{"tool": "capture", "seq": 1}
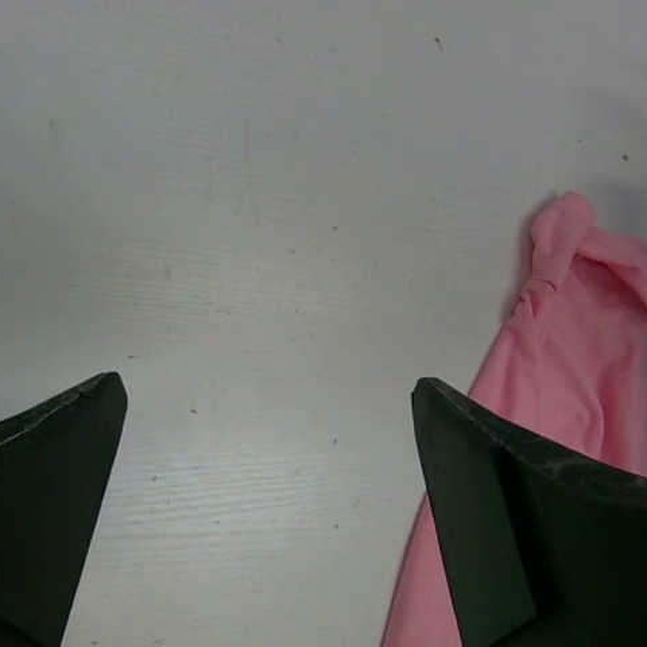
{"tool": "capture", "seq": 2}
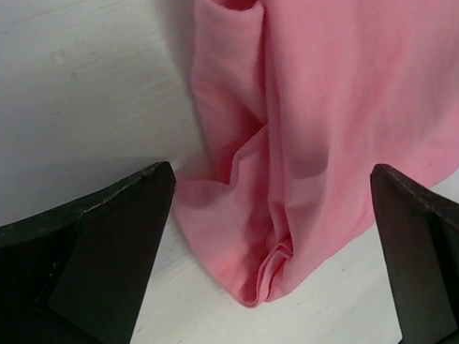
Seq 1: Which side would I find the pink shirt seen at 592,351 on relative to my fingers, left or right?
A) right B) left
A) right
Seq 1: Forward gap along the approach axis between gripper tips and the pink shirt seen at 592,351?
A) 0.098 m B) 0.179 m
B) 0.179 m
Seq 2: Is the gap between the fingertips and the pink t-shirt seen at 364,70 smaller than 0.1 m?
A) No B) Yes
B) Yes
